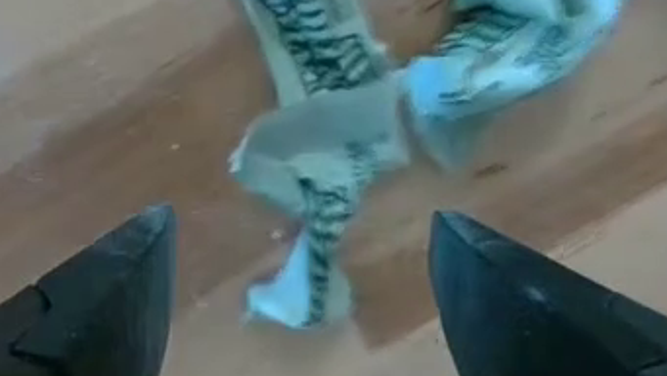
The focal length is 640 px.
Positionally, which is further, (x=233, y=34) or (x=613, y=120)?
(x=613, y=120)

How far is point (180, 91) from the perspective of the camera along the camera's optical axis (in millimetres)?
114

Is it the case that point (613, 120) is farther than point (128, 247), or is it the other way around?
point (613, 120)

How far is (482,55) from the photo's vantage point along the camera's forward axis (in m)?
0.12

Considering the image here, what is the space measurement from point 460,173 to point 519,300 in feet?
0.18

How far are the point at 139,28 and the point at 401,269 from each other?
7.4 centimetres

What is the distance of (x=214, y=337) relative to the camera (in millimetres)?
132

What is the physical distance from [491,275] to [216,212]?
0.183 feet

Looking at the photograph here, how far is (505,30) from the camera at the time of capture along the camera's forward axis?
0.12 metres

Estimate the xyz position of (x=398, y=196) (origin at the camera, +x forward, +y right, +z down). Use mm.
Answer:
(135, 13, 2)

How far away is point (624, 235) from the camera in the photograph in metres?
0.16

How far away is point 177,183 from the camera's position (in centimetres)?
11.9

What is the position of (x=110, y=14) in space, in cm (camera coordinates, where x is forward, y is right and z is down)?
(10.6, -3.9, -3.0)

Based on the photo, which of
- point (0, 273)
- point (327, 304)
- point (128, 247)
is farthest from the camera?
point (327, 304)

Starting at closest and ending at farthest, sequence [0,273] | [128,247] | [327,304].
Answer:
1. [128,247]
2. [0,273]
3. [327,304]

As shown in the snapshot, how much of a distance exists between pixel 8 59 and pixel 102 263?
0.152 feet

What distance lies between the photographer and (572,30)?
0.387 ft

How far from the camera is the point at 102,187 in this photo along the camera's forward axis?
11.5cm

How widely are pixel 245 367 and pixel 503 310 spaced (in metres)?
0.07

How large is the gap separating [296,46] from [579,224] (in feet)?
0.26

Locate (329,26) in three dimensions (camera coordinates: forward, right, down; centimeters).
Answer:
(11.4, -0.1, -2.9)

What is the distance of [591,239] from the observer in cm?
15.4

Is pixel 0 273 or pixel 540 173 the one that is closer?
pixel 0 273
